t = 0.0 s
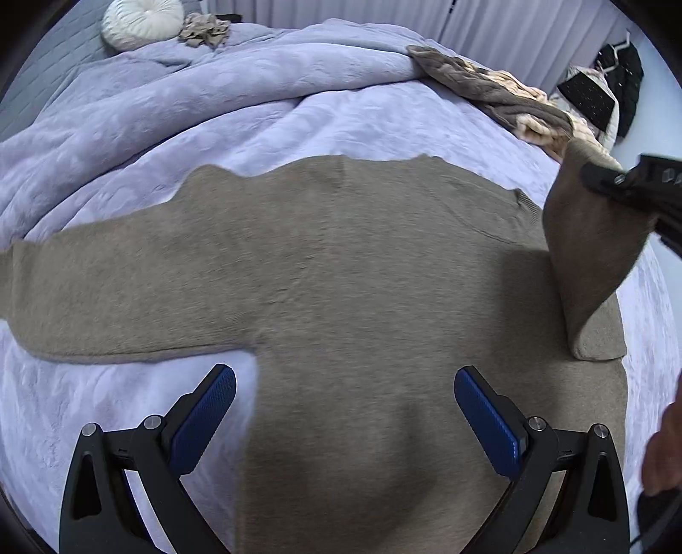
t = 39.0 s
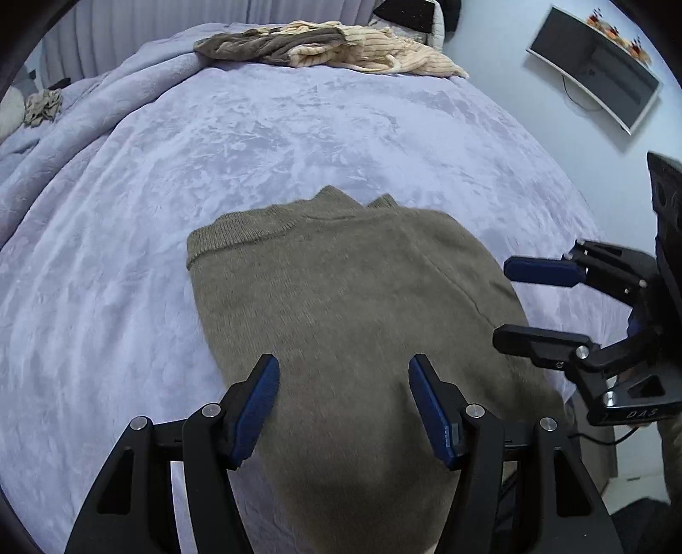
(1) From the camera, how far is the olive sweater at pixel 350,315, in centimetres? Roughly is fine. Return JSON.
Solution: {"answer_cm": 16}
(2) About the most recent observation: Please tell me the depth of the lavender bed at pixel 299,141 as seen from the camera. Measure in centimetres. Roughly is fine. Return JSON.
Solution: {"answer_cm": 30}
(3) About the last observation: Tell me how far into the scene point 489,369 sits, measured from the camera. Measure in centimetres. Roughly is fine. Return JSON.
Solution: {"answer_cm": 15}
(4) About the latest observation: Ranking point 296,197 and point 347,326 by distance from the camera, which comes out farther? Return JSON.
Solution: {"answer": "point 296,197"}
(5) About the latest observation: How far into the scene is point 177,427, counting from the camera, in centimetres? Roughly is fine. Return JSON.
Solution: {"answer_cm": 7}
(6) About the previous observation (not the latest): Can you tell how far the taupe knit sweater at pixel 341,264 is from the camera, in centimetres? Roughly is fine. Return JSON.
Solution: {"answer_cm": 17}
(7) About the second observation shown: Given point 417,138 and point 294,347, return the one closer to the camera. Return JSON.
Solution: {"answer": "point 294,347"}
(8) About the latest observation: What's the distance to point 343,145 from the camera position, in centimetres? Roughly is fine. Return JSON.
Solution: {"answer_cm": 31}
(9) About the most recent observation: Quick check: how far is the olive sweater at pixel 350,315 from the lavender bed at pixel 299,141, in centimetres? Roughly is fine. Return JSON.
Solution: {"answer_cm": 26}
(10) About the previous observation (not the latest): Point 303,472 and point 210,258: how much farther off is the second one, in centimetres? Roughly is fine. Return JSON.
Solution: {"answer_cm": 4}
